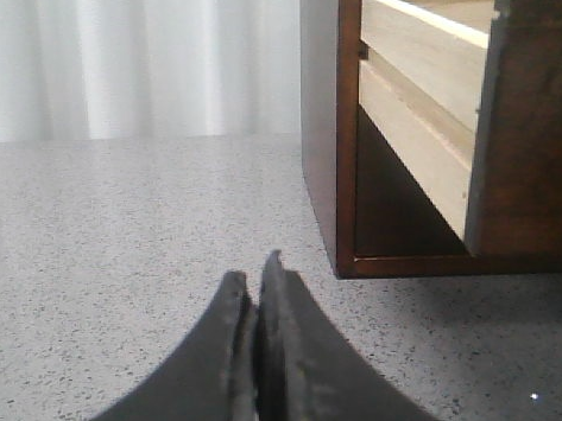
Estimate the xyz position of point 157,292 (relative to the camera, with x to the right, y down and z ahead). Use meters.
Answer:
(-0.079, 0.052, 0.372)

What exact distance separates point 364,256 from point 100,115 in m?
0.533

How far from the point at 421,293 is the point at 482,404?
101mm

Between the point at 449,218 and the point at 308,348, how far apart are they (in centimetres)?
12.5

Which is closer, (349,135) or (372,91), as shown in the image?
(372,91)

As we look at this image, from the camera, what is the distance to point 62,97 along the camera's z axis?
77.4 cm

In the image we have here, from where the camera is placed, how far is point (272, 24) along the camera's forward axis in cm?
76.1

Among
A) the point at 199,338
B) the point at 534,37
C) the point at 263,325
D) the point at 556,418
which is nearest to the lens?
the point at 199,338

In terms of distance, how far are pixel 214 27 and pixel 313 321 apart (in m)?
0.714

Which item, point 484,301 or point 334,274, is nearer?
point 484,301

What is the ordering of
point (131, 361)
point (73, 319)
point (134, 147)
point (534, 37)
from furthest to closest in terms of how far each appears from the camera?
point (134, 147), point (73, 319), point (131, 361), point (534, 37)

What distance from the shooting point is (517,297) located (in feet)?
1.169

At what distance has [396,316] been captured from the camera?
0.339 meters

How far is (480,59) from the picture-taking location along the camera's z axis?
6.51 inches

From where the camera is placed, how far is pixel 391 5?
26.7 cm

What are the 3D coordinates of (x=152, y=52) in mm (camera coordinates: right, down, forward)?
(-170, -210, 760)

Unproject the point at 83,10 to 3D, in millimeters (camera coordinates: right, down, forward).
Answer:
(-253, -258, 733)

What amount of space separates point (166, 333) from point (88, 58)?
1.780 ft

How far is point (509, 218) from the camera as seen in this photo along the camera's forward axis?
0.562ft

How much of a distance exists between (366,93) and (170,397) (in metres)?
0.272

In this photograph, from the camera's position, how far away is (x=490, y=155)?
0.164m

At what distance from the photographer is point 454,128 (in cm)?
19.3

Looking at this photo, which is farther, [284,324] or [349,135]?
[349,135]
